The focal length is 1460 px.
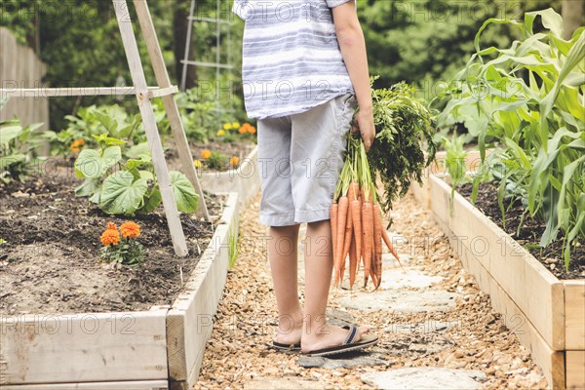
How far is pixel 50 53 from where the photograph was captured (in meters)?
18.3

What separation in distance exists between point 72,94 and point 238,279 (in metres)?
2.04

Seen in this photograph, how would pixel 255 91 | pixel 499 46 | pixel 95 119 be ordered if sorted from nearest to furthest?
pixel 255 91 < pixel 95 119 < pixel 499 46

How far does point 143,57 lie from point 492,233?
14.9m

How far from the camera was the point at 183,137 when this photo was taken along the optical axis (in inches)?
293

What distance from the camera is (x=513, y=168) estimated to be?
6.41 m

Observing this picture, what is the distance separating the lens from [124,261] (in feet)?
19.9

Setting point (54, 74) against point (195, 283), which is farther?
point (54, 74)

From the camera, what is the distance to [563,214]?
568cm

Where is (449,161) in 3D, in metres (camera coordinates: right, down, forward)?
(0.92, -0.20, 8.48)

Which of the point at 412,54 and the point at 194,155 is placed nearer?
the point at 194,155

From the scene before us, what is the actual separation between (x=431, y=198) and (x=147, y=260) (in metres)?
4.66

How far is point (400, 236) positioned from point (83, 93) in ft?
14.0

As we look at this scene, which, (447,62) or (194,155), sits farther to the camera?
(447,62)

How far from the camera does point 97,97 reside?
63.3 ft

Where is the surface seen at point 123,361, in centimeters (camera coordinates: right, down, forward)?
(-56, 55, 480)

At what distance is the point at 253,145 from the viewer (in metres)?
13.8

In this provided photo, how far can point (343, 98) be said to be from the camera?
549 cm

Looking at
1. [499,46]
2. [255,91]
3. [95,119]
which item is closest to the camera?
[255,91]

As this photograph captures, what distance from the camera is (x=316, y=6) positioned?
536 cm

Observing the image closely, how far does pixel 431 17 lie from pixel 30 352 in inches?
566

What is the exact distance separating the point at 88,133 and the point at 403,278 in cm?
416

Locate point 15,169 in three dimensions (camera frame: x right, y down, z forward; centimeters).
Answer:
(-173, -16, 910)
